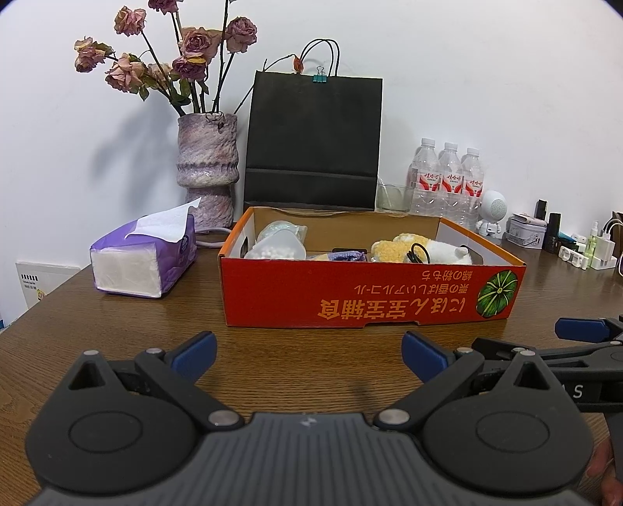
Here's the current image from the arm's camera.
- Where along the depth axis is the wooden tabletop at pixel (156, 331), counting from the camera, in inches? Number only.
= 10
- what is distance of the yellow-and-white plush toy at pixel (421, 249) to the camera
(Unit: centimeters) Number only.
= 35
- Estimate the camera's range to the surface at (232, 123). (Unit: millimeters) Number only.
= 516
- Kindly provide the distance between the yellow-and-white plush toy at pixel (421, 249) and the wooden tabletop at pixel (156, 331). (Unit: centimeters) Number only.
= 32
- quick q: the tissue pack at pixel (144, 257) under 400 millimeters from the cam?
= Yes.
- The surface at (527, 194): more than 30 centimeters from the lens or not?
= Yes.
